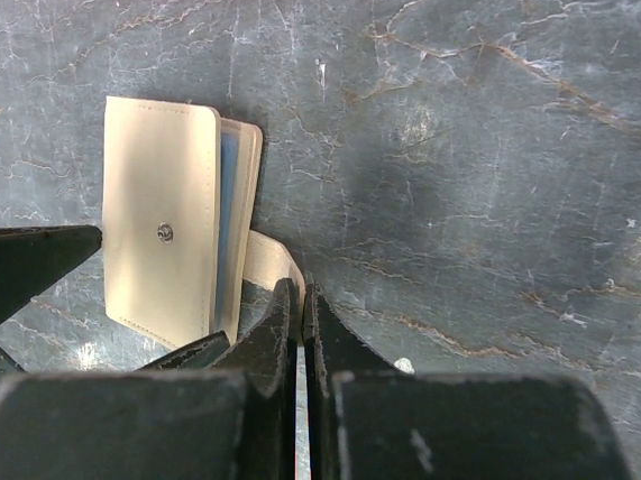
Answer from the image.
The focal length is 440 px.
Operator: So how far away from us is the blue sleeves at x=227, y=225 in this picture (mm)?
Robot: Somewhere near 169 millimeters.
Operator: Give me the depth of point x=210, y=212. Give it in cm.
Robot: It's about 16.1 centimeters away.
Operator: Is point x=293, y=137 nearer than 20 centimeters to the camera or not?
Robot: Yes
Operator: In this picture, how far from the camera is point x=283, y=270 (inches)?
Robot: Approximately 6.7 inches.
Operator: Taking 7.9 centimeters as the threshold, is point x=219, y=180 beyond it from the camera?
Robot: Yes
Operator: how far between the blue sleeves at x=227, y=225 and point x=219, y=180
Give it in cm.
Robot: Best guess: 1.9 centimeters.
